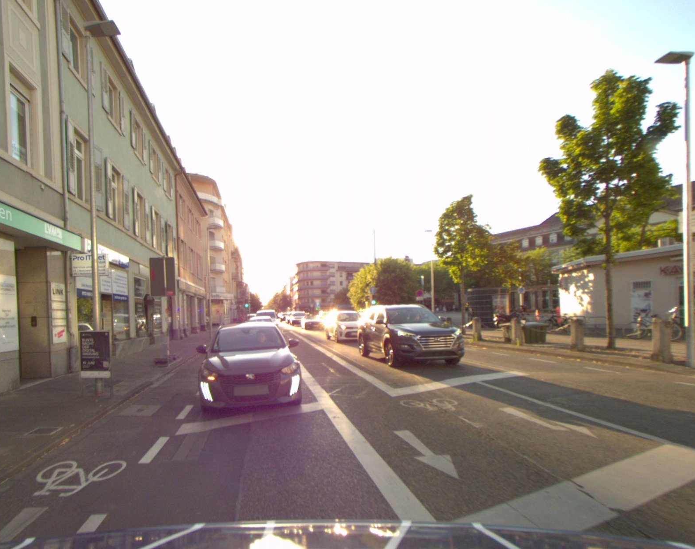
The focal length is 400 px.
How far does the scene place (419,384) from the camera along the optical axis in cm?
883

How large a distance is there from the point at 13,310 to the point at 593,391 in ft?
38.2

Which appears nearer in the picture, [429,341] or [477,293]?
[429,341]

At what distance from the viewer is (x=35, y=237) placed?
7.57 m

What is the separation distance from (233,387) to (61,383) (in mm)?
6066

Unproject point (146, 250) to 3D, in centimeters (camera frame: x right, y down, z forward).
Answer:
(-937, -114, 1733)

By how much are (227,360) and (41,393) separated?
15.4 feet

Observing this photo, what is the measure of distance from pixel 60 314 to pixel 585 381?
1234 cm

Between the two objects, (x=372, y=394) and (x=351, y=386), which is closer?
(x=372, y=394)

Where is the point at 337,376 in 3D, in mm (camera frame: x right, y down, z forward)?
(-337, 2607, 10088)

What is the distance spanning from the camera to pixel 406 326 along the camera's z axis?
11669 mm

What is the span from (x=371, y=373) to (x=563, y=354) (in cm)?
707

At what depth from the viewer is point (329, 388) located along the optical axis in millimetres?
8534

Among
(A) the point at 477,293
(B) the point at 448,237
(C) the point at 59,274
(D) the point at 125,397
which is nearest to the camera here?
(D) the point at 125,397

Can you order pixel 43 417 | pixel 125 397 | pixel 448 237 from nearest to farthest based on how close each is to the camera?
pixel 43 417 < pixel 125 397 < pixel 448 237

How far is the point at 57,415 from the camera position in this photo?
5.77m

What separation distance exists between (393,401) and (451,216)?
16506 mm

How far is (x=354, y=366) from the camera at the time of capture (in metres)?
11.8

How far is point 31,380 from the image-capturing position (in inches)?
325

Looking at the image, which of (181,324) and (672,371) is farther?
(181,324)

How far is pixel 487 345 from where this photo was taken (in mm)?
17890

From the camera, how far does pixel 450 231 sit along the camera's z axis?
22075 millimetres

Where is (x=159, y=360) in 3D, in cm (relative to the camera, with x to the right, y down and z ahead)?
(-702, 314, 1361)
